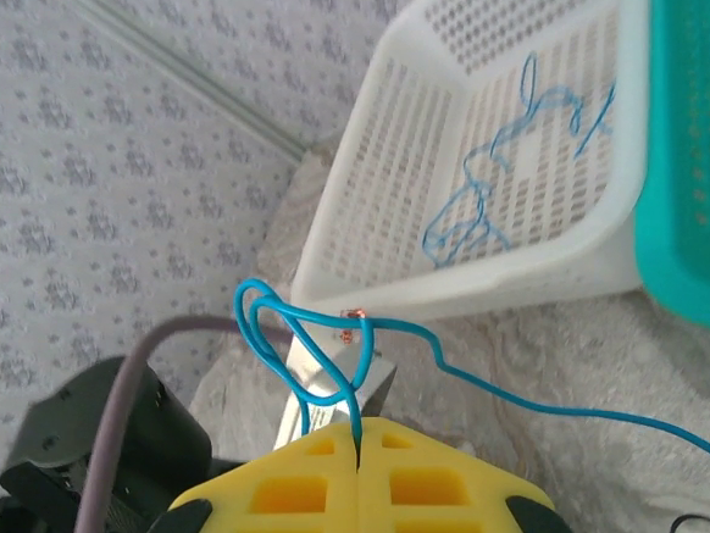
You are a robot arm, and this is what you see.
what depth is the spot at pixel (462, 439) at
around 31.9 cm

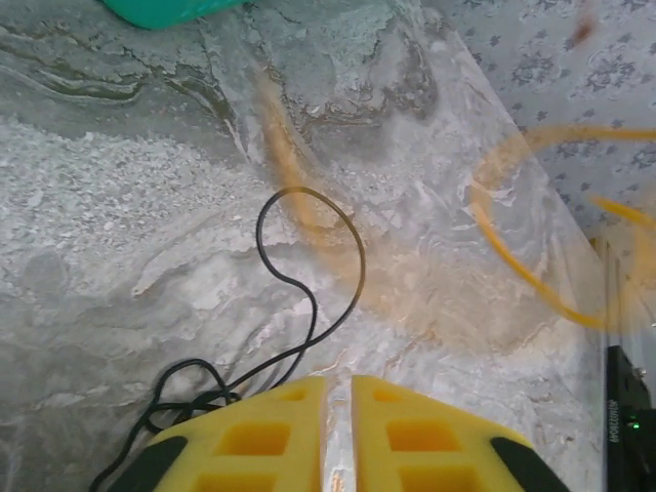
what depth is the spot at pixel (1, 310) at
around 10.4 cm

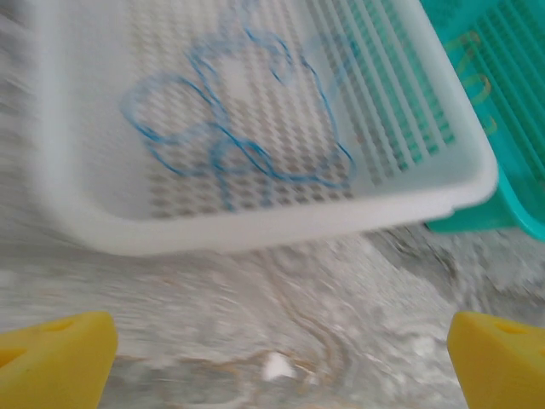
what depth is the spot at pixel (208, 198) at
around 25.0 cm

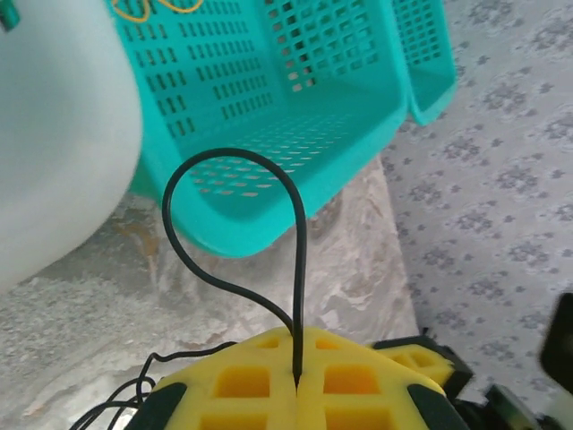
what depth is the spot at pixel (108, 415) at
around 17.8 cm

